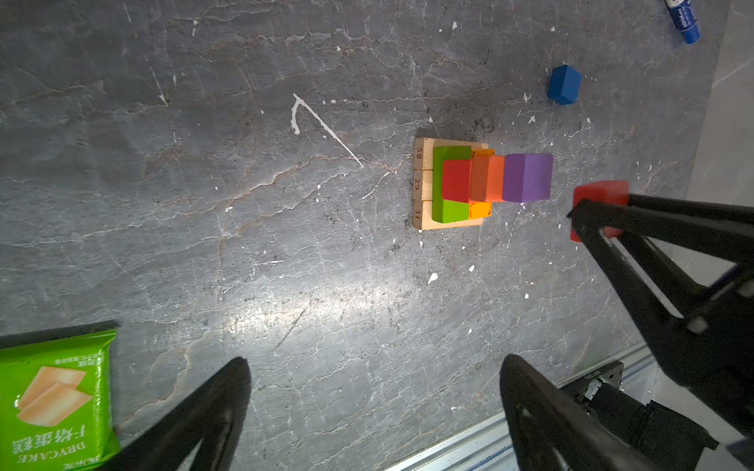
Query: distance camera the purple cube
Roughly is fine.
Result: 7 inches.
Query: Guess how far the green snack wrapper is from the lens. Roughly is fine.
Result: 6 inches.
Query: In this image, which is closer: the red-orange block at (488,165) or the green bar?
Result: The red-orange block.
